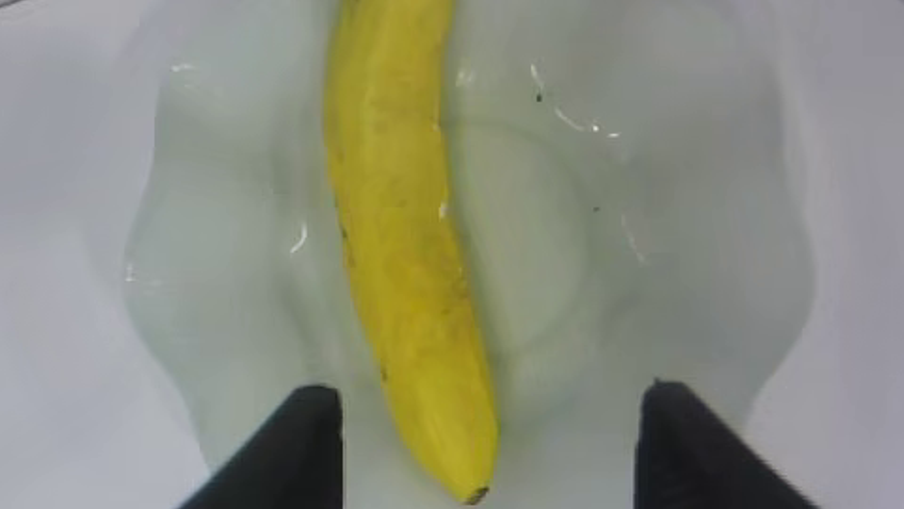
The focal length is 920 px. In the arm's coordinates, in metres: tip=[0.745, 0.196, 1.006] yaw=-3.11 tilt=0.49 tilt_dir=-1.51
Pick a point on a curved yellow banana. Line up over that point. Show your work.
Curved yellow banana: pixel (385, 144)
Where the gripper would land: (486, 373)
Error right in the image: about -0.035 m
Error up in the image: about 0.075 m
Image right, in the arm's axes = (cos(yaw), sin(yaw)) = (cos(-3.11), sin(-3.11)) = (-1.000, -0.032)
Image up, in the arm's axes = (-sin(yaw), cos(yaw)) = (0.032, -1.000)
Move = error right * image right + error up * image up = -0.035 * (-1.000, -0.032) + 0.075 * (0.032, -1.000) = (0.037, -0.074) m
New position = tip + move = (0.745, 0.196) + (0.037, -0.074) = (0.782, 0.122) m
Distance to move = sqrt(0.037^2 + (-0.074)^2) = 0.083 m
Lined up before moving (within 0.02 m)? 0.083 >= 0.02, so no
